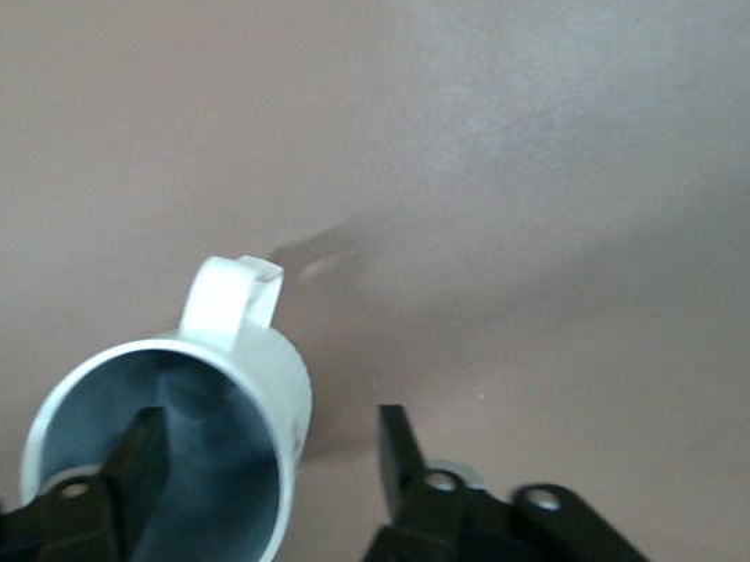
* **gap fingertips the small handle near [233, 292]:** 1.7 inches.
